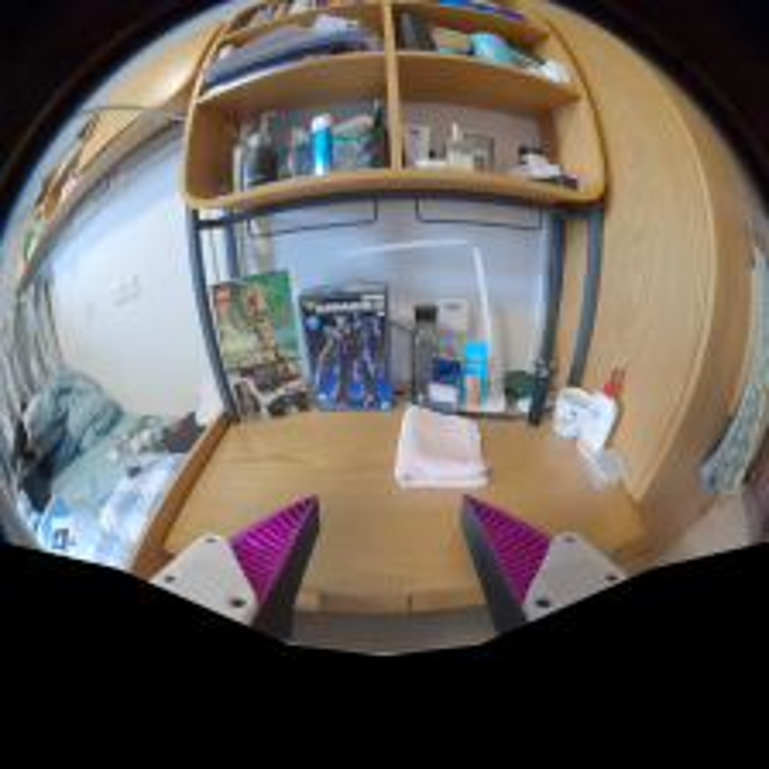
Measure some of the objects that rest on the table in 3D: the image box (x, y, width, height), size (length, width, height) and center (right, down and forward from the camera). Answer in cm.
1. pink folded cloth: [395, 405, 92, 82]; [18.8, 16.7, 5.5]; [11.6, 12.8, 59.0] cm

